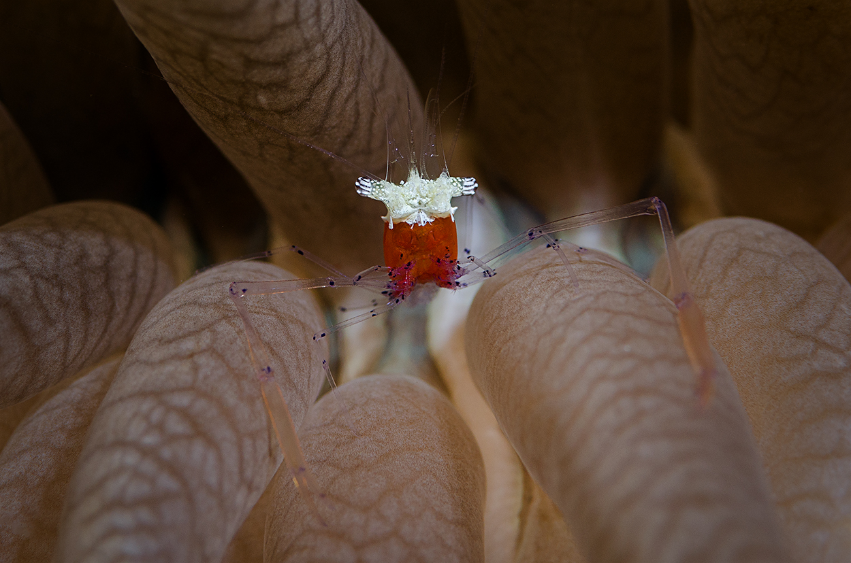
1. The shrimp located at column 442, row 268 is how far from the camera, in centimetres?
3.6 cm
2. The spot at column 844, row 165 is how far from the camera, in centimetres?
3.2 cm
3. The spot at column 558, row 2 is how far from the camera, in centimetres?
3.1 cm
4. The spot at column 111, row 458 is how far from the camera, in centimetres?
2.2 cm
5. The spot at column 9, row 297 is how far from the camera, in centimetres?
2.6 cm
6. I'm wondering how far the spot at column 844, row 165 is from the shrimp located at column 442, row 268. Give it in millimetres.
19 mm
